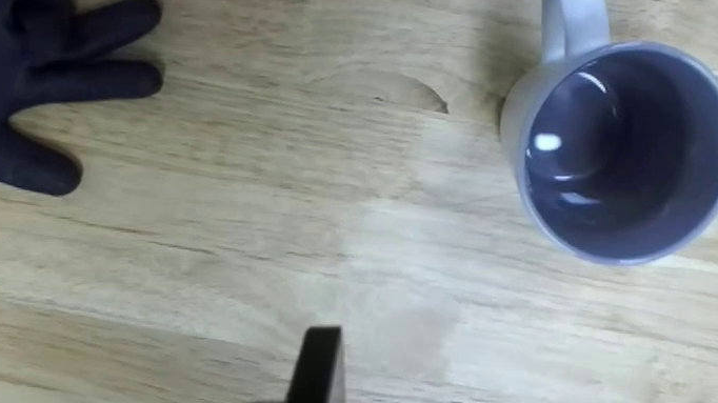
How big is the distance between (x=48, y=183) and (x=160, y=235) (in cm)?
6.3

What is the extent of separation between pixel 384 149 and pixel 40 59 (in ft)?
0.586

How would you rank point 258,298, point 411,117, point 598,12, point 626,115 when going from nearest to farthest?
1. point 598,12
2. point 626,115
3. point 411,117
4. point 258,298

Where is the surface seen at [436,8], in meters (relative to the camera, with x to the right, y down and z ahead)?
(0.041, -0.099, 0.406)

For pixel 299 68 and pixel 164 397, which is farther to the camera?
pixel 164 397

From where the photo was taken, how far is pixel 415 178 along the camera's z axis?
1.394 feet

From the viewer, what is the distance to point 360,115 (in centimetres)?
42.0

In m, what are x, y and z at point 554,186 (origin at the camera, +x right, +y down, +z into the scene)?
(0.104, -0.008, 0.405)

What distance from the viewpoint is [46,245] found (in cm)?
44.7

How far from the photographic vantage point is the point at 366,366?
17.71 inches

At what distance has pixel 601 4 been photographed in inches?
11.75

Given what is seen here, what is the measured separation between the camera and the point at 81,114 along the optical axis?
0.429 meters

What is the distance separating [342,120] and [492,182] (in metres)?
0.088

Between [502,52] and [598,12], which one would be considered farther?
[502,52]

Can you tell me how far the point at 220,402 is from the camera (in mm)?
461

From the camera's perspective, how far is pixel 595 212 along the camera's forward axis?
1.191ft

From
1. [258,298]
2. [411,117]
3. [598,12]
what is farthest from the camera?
[258,298]

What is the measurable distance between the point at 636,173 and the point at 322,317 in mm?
191

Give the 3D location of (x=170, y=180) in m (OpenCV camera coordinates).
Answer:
(-0.103, -0.011, 0.434)

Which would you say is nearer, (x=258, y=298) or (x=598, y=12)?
(x=598, y=12)

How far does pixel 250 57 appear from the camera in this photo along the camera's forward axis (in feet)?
1.370

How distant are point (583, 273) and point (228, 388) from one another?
0.219 metres

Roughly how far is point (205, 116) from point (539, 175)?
182 millimetres
